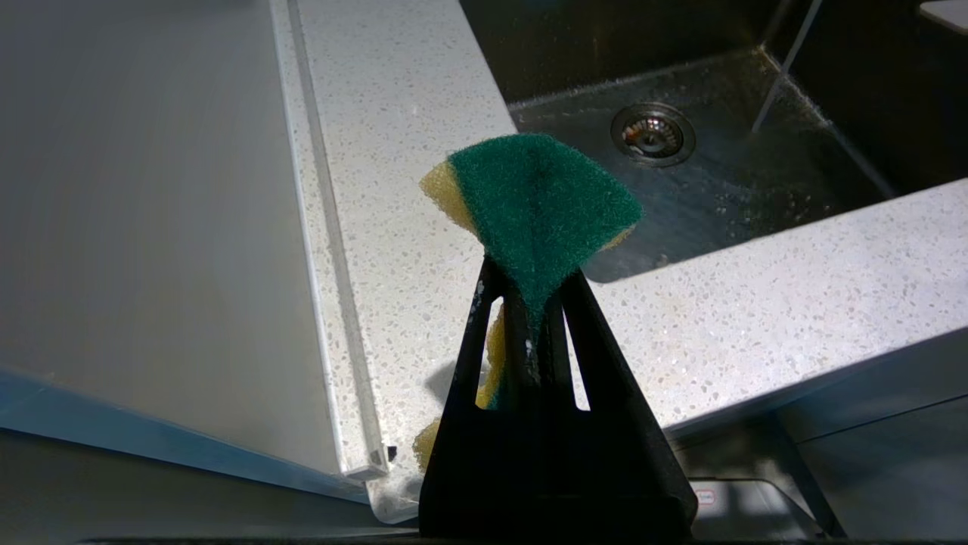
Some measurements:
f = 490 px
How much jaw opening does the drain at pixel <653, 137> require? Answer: about 0.116 m
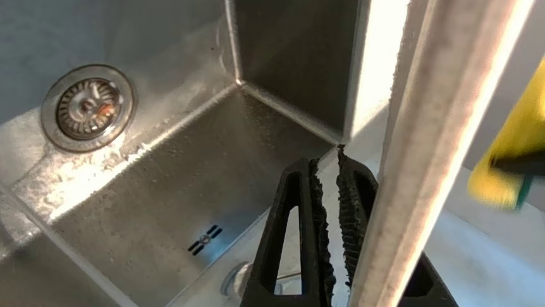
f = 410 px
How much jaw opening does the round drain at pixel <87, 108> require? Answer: about 0.114 m
